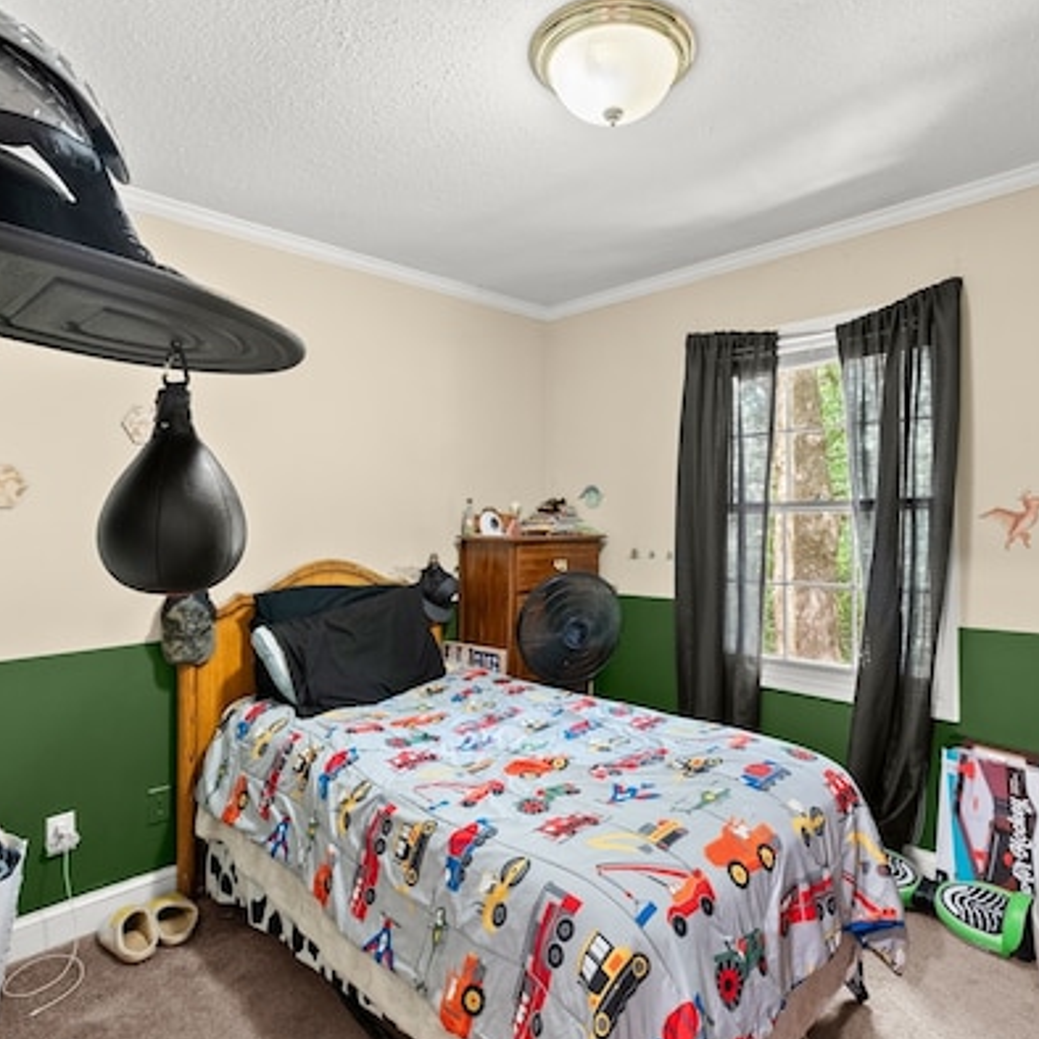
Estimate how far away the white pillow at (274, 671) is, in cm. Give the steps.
Endpoints: (257, 626), (293, 706)
True size ≈ 32.2 cm
Size in the image = √((293 − 257)² + (706 − 626)²) = 88 px
Focal length ≈ 720 px
Distance = focal length × true size / size in the image = 720 × 32.2 / 88 = 263.5 cm
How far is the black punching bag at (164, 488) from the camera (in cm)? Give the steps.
Endpoints: (168, 378), (168, 597)
True size ≈ 39.6 cm
Size in the image = 597 − 378 = 219 px
Distance = focal length × true size / size in the image = 720 × 39.6 / 219 = 130.2 cm
